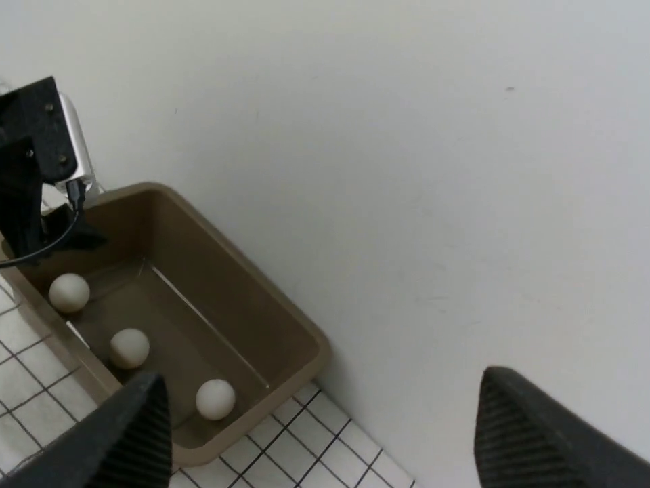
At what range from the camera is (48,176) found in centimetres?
43.5

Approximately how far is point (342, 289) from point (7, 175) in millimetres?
357

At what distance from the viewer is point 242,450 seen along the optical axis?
0.61 metres

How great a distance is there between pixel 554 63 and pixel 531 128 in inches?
2.07

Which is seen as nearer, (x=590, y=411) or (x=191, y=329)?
(x=590, y=411)

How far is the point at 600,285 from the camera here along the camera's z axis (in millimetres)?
538

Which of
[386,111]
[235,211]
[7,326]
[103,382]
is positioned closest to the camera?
[103,382]

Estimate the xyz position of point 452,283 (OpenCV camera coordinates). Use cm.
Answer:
(12.5, 3.9, 60.7)

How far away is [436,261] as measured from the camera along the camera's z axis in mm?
607

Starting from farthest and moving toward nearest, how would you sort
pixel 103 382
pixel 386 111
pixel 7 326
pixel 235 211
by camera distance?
1. pixel 235 211
2. pixel 7 326
3. pixel 386 111
4. pixel 103 382

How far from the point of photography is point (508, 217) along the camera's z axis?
1.814 feet

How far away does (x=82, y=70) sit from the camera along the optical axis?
2.449ft

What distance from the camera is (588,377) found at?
0.58 meters

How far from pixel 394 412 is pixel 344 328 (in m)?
0.11

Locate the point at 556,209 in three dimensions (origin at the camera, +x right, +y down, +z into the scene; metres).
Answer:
(0.195, -0.029, 0.529)

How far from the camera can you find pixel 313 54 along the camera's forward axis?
1.916 feet

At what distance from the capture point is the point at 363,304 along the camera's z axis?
0.67 meters

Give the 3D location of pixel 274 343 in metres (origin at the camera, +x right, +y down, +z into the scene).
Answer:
(-0.058, 0.115, 0.701)

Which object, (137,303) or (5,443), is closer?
(5,443)

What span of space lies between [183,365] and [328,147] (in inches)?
11.21

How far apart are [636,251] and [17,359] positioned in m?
0.58

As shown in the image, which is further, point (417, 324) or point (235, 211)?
point (235, 211)

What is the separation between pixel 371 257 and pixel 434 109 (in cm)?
17.3
